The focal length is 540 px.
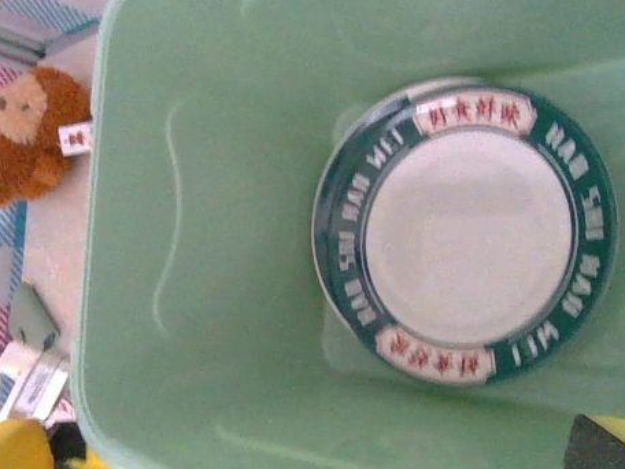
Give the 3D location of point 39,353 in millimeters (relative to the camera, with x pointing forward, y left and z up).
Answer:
(371, 192, -83)

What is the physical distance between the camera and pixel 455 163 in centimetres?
34.3

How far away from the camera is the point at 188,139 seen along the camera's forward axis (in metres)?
0.319

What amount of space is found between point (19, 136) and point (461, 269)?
52.5 centimetres

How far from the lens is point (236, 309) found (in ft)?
1.133

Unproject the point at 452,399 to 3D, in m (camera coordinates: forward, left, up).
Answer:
(0.338, -0.088, -0.104)

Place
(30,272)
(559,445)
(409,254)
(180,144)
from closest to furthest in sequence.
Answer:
(559,445)
(180,144)
(409,254)
(30,272)

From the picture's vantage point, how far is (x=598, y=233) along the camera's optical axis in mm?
274

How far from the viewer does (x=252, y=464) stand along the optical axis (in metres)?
0.233

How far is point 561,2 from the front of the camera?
260mm

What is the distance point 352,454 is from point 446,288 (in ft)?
0.440

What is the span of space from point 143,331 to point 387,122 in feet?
0.670

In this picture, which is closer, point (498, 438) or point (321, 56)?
point (498, 438)

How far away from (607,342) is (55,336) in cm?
60.0

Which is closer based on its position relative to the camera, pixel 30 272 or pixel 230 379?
pixel 230 379

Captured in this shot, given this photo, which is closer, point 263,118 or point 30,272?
point 263,118

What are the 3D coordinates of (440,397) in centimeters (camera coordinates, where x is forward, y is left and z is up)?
(34.3, -8.2, -10.4)

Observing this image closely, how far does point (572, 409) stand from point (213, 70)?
0.935ft

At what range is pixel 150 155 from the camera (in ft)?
0.983

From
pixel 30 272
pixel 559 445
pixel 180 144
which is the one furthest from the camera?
pixel 30 272

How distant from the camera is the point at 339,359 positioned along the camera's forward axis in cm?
39.9

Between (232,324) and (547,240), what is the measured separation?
0.193 meters

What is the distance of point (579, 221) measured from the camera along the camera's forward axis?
28.2 cm
